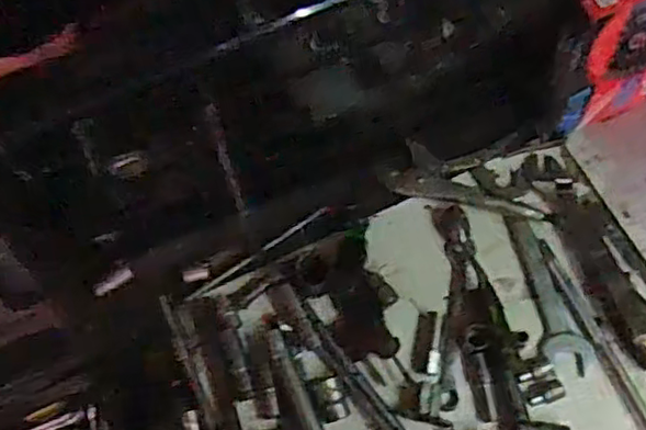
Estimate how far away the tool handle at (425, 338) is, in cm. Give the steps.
Edges: (429, 311), (417, 373)
True size across the view ≈ 7.0 cm
Apparent size = sqrt((429 - 417)^2 + (373 - 311)^2) = 63 px
Focal length ≈ 700 px
Depth = focal length * true size / apparent size = 700 * 7.0 / 63 = 77.8 cm
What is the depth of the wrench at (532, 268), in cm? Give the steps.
Edges: (476, 168), (581, 376)
True size across the view ≈ 26.9 cm
Apparent size = sqrt((581 - 476)^2 + (376 - 168)^2) = 233 px
Depth = focal length * true size / apparent size = 700 * 26.9 / 233 = 80.8 cm
